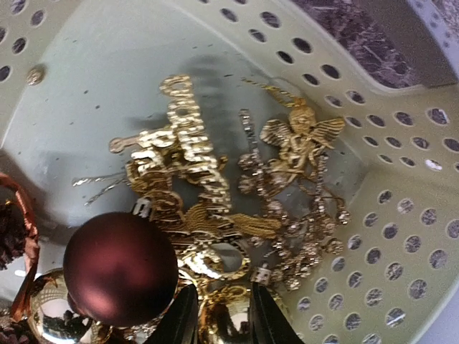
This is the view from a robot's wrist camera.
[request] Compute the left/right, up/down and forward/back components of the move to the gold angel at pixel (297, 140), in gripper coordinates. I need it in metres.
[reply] right 0.036; up 0.052; forward 0.049
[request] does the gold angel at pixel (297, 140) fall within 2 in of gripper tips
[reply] no
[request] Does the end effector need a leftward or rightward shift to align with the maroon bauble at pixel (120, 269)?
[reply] left
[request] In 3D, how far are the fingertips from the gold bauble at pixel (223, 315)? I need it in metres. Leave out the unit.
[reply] 0.015
